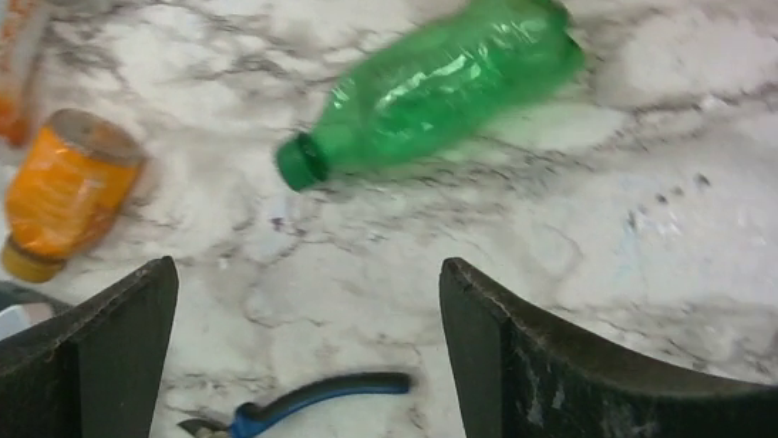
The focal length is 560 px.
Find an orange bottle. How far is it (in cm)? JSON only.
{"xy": [81, 168], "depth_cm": 34.1}
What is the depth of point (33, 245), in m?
0.364
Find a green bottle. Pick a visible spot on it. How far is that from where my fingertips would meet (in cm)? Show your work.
Where the fingertips would meet: pixel (305, 273), depth ≈ 14.9 cm
Green bottle: pixel (501, 54), depth ≈ 24.9 cm
Ahead = object depth − fingertip depth = 24.9 − 14.9 = 10.0 cm
Right of the fingertips ≈ 8.4 cm
Down from the fingertips ≈ -8.5 cm
Distance = √(ahead² + right² + down²) = √(10.0² + 8.4² + (-8.5)²) = 15.6 cm
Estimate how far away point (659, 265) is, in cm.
26.3
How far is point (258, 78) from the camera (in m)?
0.359
